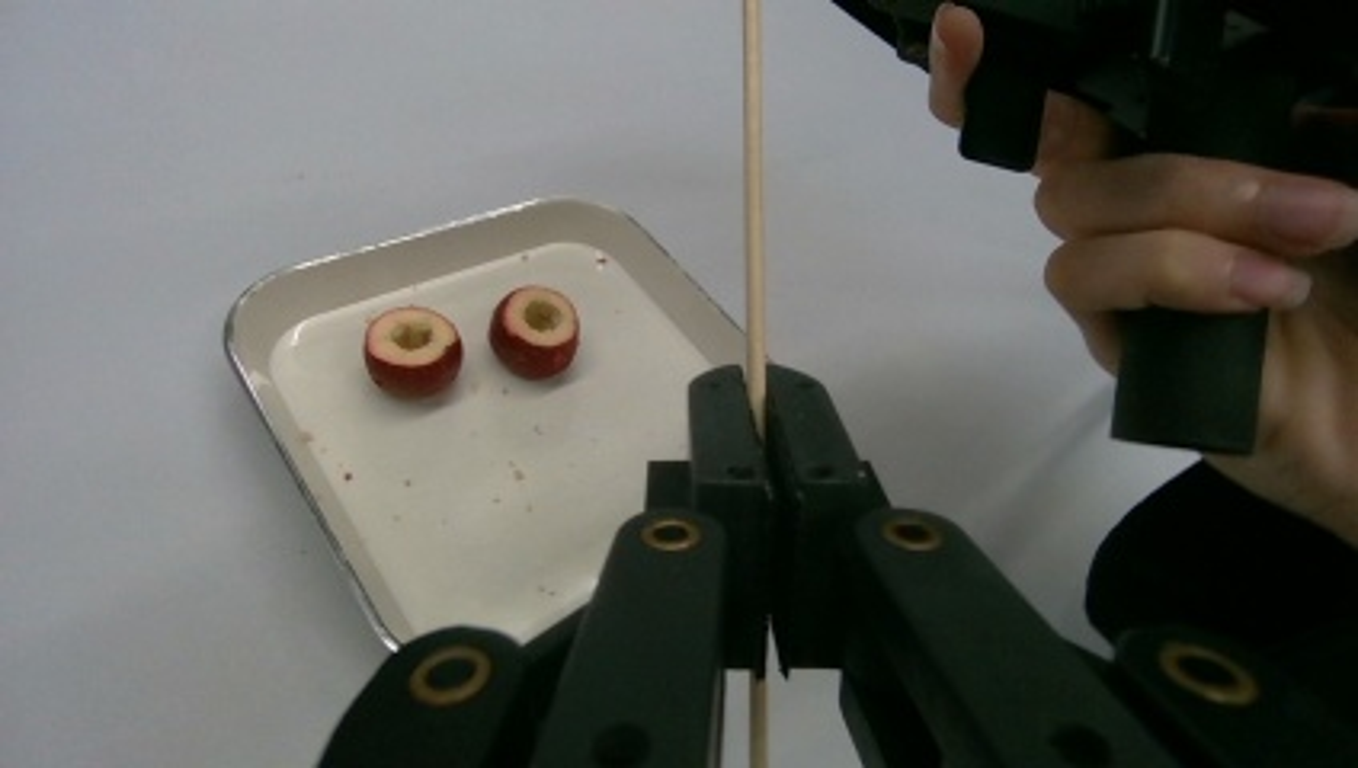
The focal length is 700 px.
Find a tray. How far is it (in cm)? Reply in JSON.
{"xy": [302, 296], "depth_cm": 22.7}
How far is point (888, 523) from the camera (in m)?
0.07
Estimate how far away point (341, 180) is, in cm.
28.1
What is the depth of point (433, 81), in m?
0.34
